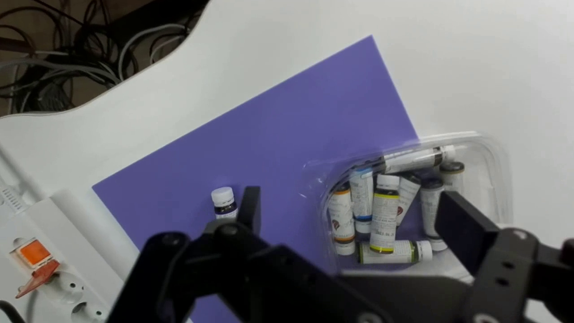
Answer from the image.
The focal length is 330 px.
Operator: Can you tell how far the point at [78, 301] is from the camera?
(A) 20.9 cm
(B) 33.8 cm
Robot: B
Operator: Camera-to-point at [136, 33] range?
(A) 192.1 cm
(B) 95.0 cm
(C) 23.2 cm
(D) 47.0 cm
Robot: B
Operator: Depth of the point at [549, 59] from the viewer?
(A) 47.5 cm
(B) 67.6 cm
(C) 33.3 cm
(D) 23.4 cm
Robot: C
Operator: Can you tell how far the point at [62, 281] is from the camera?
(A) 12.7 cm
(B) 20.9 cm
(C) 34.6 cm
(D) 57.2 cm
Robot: C
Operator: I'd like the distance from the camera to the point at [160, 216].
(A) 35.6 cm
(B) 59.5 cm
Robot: A
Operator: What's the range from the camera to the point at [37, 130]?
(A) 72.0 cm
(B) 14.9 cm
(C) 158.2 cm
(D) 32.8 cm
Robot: D
